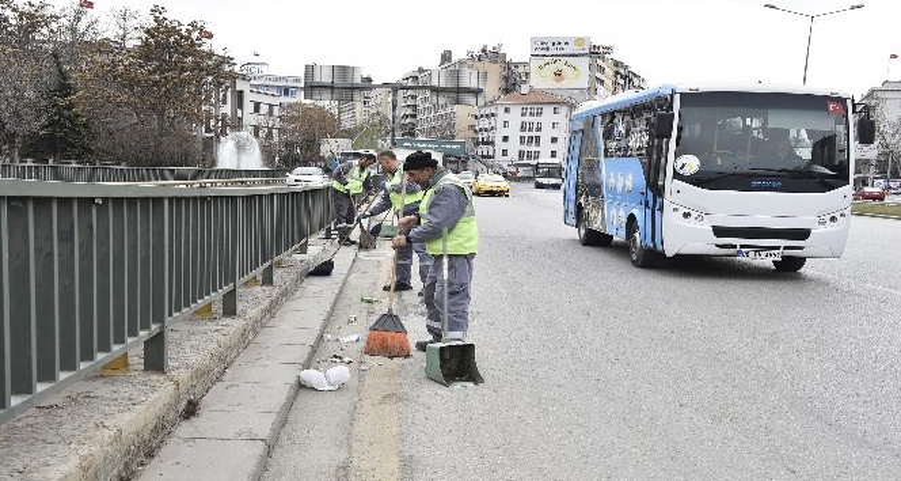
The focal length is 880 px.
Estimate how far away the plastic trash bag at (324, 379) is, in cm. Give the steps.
Endpoints: (299, 382), (350, 375)
True size: about 33.5 cm
Apparent size = sqrt((350 - 299)^2 + (382 - 375)^2) = 51 px
Distance from the camera = focal length * true size / apparent size = 880 * 33.5 / 51 = 578.0 cm
